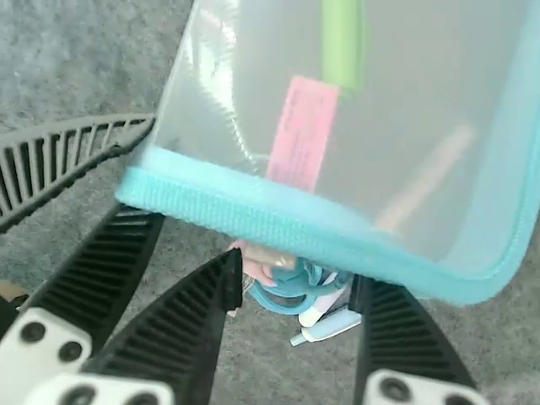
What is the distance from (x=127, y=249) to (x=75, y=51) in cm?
11.6

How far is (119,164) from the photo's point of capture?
207 millimetres

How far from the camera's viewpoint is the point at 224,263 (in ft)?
0.389

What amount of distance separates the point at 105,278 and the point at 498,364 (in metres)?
0.250

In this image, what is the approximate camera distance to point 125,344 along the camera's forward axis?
85 millimetres

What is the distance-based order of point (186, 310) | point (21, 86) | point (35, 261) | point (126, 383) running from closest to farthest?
1. point (126, 383)
2. point (186, 310)
3. point (21, 86)
4. point (35, 261)

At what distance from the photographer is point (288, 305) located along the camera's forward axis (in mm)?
227

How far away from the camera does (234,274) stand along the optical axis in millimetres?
116

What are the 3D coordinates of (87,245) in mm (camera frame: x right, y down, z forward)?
(-65, 14, 130)

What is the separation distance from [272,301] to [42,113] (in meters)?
0.161

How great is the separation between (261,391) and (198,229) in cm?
12.5

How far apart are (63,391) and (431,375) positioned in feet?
0.244

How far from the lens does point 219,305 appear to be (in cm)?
10.8

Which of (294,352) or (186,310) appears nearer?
(186,310)

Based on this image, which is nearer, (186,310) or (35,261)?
(186,310)

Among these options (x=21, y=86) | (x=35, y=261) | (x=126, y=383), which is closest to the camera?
(x=126, y=383)

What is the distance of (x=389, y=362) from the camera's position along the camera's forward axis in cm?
8.3

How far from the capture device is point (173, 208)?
12.1cm

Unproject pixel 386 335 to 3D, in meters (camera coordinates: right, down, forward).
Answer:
(0.026, 0.032, 0.091)

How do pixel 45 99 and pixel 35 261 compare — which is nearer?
pixel 45 99

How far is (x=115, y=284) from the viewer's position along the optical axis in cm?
12.8

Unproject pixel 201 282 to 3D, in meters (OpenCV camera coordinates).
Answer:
(-0.022, 0.023, 0.110)

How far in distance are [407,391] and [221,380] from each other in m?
0.209
